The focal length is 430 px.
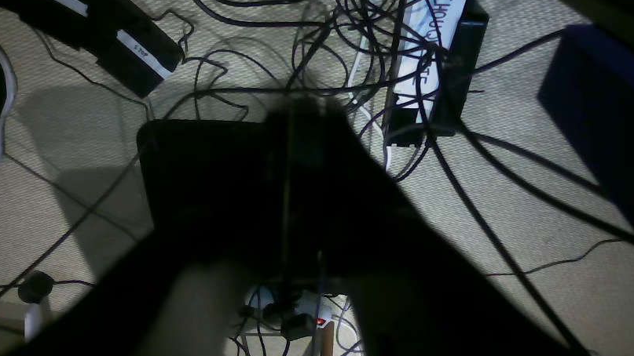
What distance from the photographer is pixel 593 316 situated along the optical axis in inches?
42.33

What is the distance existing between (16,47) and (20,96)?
98mm

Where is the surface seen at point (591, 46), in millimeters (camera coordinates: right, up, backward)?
(119, 57, -184)

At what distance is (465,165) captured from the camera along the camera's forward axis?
0.830m

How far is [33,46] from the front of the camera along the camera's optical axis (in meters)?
0.695

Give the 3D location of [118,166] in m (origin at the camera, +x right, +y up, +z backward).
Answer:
(-0.397, 0.023, -0.841)

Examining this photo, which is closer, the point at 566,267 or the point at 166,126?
the point at 166,126

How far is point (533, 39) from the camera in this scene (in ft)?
2.136

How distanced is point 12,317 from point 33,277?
0.233 meters

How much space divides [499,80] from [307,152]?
2.274ft

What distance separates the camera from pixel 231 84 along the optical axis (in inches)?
28.34

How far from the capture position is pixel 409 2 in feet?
1.863

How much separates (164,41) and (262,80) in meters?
0.167

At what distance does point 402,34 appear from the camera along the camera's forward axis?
1.988ft

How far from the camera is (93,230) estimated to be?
96.5cm

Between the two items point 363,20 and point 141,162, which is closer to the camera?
point 363,20

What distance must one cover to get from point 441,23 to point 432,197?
39.8 centimetres

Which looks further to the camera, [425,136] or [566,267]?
[566,267]

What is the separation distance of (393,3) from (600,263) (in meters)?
0.785

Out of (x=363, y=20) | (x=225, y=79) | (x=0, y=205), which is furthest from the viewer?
(x=0, y=205)

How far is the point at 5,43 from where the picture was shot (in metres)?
0.695

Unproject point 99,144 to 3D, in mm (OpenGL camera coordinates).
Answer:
(-422, 65, -812)

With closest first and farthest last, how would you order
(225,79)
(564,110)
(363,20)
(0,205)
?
1. (564,110)
2. (363,20)
3. (225,79)
4. (0,205)
